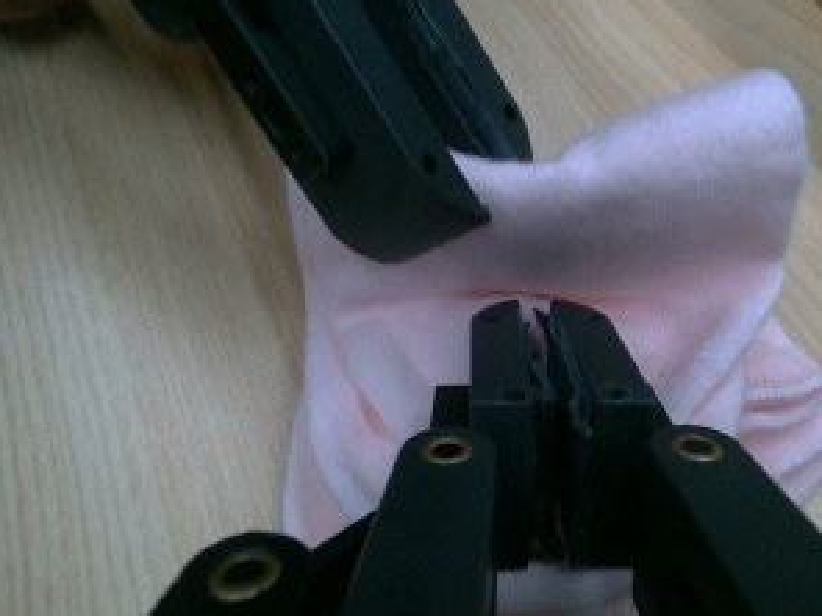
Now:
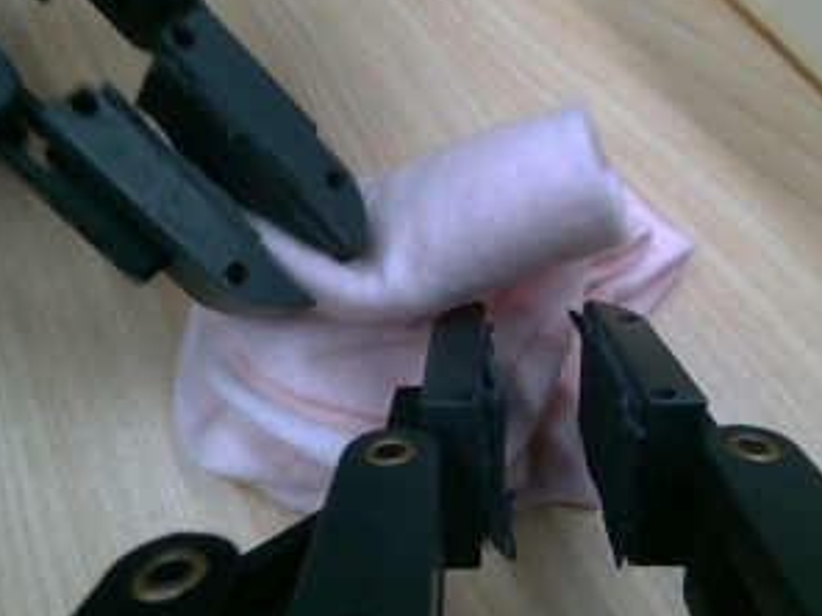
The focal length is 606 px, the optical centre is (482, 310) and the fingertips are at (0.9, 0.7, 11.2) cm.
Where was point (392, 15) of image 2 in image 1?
[511, 25]
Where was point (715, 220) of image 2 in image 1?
out of view
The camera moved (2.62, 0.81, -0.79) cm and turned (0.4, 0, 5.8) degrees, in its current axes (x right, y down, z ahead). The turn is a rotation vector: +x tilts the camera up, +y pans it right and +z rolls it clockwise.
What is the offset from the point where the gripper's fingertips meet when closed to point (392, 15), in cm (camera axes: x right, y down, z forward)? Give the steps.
Same point in image 1: (511, 25)
Lens distortion: small
Corrected for the turn = (511, 25) rotated by (-0.4, 0, -5.8) degrees = (482, 29)
Parallax in x = 482 - 392 = 90 px
Pixels from centre = 482 - 482 = 0 px
Depth = (focal length × move right - pixels from centre × move ahead) / parallax = (606 × 2.62 - 0 × (-0.79)) / 90 = (1587.72 - 0) / 90 = 1587.72 / 90 = 17.6 cm
Right of the camera = (x - centre x) × depth / focal length = (392 - 482) × 17.6 / 606 = -2.6 cm
Down from the camera = (y - centre y) × depth / focal length = (15 - 310) × 17.6 / 606 = -8.6 cm
From the fingertips = (right, down, depth) - fingertips = (-2.6, -8.6, 17.6) - (0.9, 0.7, 11.2) = (-3.5, -9.3, 6.4) cm
Would closing now pinch that exact spot? no
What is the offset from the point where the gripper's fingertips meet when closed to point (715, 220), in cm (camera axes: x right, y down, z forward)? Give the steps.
Same point in image 1: out of view, so can't triangulate
Depth by eye ≈ 14.5 cm
Right of the camera = (x - centre x) × depth / focal length = (715 - 482) × 14.5 / 606 = 5.6 cm
Down from the camera = (y - centre y) × depth / focal length = (220 - 310) × 14.5 / 606 = -2.2 cm
From the fingertips = (right, down, depth) - fingertips = (5.6, -2.2, 14.5) - (0.9, 0.7, 11.2) = (4.7, -2.9, 3.3) cm
Would closing now pinch that exact spot? no
